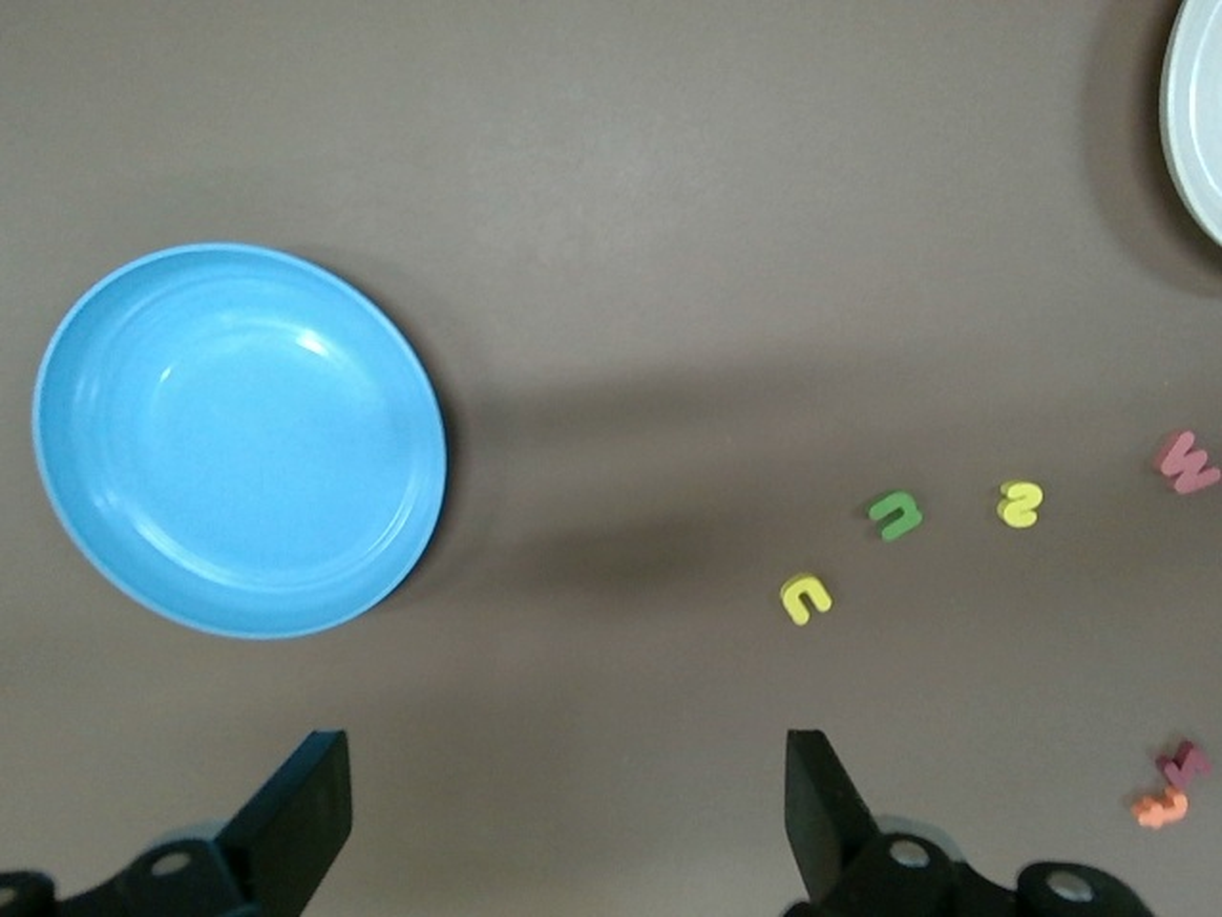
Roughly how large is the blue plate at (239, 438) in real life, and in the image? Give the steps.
Physical size ≈ 19.7 cm
Opposite edges: (50, 345), (431, 536)
Size in pixels = sqrt((431 - 50)^2 + (536 - 345)^2) = 426 px
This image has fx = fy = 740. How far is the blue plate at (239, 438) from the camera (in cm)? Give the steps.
Depth = focal length * physical size / size in pixels = 740 * 19.7 / 426 = 34.2 cm
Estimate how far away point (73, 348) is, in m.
0.348
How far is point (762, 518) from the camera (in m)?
0.402
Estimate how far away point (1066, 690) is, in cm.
43.3
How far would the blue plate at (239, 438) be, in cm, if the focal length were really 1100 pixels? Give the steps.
Depth = focal length * physical size / size in pixels = 1100 * 19.7 / 426 = 50.9 cm
